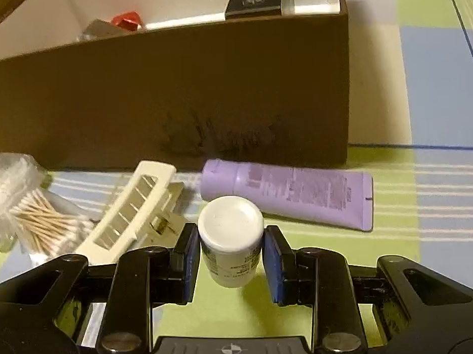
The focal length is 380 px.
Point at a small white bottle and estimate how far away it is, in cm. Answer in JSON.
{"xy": [230, 223], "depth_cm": 13.2}
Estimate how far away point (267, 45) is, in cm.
19.0
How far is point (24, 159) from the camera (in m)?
0.293
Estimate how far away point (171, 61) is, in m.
0.207
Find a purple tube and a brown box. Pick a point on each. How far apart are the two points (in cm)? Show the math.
Purple tube: pixel (339, 199), depth ≈ 22.6 cm
Brown box: pixel (194, 88), depth ≈ 21.9 cm
Offset in the image plane ≈ 11.1 cm
Depth offset = 22.6 - 21.9 = 0.7 cm
Straight-line distance = sqrt(offset in the image plane^2 + depth offset^2) = sqrt(11.1^2 + 0.7^2) = 11.1 cm
